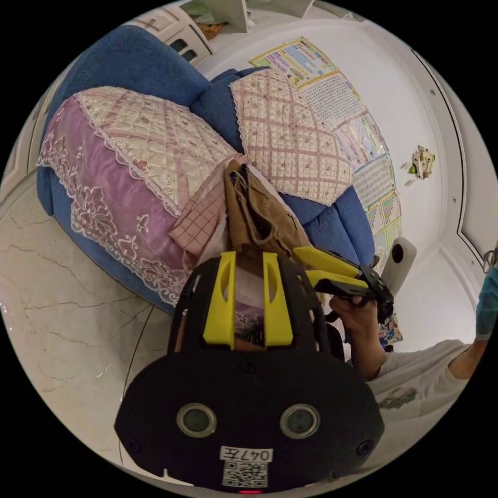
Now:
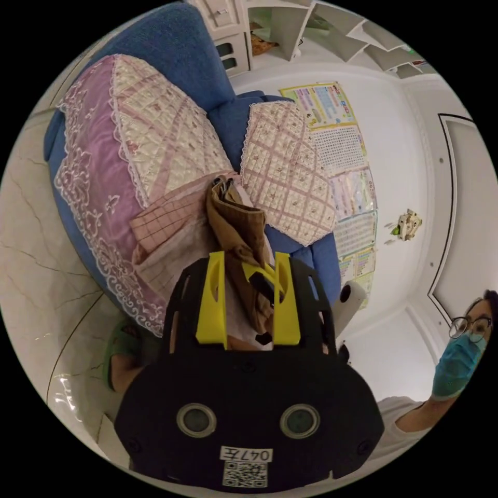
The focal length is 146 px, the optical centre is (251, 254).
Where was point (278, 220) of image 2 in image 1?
[296, 187]
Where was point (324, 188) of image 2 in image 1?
[331, 143]
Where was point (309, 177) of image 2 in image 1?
[313, 135]
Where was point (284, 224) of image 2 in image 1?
[303, 189]
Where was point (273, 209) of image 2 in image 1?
[287, 178]
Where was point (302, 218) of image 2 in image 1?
[319, 179]
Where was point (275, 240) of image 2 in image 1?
[299, 208]
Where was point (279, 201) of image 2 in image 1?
[291, 168]
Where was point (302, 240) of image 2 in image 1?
[324, 200]
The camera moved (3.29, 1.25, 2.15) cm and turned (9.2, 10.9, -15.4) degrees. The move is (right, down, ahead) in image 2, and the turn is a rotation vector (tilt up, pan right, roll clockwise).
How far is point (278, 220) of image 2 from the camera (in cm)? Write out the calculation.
Match in image 1: (296, 187)
Lens distortion: too large to triangulate
Estimated depth ≈ 148.5 cm
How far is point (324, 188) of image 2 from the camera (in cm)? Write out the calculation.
Match in image 1: (331, 143)
Lens distortion: too large to triangulate
Estimated depth ≈ 155.5 cm
